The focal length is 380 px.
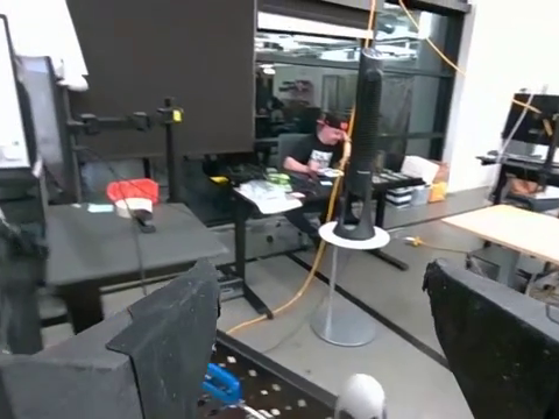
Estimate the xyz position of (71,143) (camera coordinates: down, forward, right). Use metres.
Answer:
(-0.157, 0.906, -0.495)

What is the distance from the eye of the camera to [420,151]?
510.9 centimetres

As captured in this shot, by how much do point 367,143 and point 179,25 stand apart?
2.000 m

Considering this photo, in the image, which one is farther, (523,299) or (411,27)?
(411,27)

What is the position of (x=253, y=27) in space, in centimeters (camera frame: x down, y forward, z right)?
(-160.5, 331.5, -22.8)

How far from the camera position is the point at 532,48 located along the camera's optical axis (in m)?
4.393

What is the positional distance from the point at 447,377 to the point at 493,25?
176.36 inches

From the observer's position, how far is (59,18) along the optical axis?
2466mm

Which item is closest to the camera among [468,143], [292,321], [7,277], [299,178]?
[7,277]

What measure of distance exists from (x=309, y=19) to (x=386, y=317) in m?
2.867

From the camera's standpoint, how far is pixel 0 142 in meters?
2.271

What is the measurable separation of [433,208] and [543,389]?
15.989ft

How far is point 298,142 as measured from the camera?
320.9 cm

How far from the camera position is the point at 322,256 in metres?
3.253

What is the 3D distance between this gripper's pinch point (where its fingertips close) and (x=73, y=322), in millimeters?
1031

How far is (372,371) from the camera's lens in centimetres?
201.1

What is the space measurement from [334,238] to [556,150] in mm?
1726

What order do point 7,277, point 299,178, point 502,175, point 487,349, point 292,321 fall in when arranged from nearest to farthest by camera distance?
1. point 487,349
2. point 7,277
3. point 292,321
4. point 299,178
5. point 502,175

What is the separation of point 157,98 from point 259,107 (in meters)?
0.996

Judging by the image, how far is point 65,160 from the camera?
0.906 metres

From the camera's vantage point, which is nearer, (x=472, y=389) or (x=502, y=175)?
(x=472, y=389)

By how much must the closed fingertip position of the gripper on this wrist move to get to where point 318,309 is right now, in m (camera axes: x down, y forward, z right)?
(0.652, 2.422, 0.252)

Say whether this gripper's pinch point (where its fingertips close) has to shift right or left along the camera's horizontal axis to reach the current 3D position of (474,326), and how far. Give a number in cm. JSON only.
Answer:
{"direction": "right", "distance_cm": 2.9}

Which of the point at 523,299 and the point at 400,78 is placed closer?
the point at 523,299

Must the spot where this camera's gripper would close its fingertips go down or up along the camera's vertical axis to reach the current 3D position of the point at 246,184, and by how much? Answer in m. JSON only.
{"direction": "up", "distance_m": 0.184}

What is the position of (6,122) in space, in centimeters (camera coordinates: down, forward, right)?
(-51.5, 225.8, -162.0)

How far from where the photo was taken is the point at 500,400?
0.072m
